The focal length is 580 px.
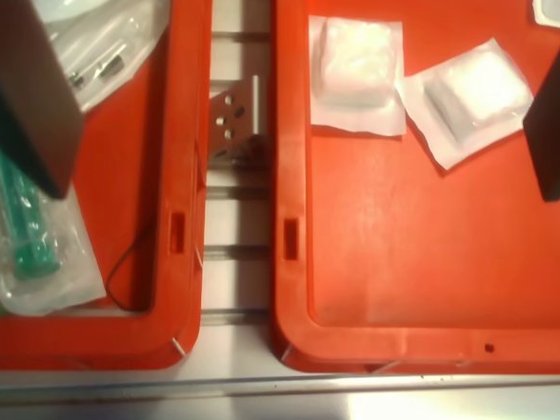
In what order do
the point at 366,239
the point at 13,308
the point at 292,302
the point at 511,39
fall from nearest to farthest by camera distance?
the point at 292,302, the point at 13,308, the point at 366,239, the point at 511,39

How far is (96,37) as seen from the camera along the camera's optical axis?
1.287ft

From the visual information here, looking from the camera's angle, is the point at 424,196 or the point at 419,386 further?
the point at 424,196

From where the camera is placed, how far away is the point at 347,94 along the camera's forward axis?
0.38 meters

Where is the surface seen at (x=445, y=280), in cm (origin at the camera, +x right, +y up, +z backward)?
(10.2, -4.3, -35.9)

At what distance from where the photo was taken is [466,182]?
0.38 meters

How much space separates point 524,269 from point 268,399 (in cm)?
17.7

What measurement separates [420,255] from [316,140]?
101 millimetres

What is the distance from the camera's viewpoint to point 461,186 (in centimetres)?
38.1

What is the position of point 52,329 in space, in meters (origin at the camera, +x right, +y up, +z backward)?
(-0.100, -0.052, -0.260)

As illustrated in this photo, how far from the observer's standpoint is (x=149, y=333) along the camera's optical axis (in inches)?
10.29

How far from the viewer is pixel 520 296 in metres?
0.36

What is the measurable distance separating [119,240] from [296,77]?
145 millimetres

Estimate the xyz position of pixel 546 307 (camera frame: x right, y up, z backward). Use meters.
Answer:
(0.163, -0.059, -0.356)

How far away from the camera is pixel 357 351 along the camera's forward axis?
10.40 inches

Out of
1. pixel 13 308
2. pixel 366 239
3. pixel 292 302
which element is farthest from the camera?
pixel 366 239

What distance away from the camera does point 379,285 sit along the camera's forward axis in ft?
1.17

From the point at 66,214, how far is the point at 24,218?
0.02 metres

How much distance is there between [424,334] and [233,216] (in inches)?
5.74

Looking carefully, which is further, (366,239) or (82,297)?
(366,239)

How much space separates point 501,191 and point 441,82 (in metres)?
0.08

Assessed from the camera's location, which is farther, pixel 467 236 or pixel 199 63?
pixel 467 236

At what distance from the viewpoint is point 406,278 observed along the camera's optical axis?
357 millimetres
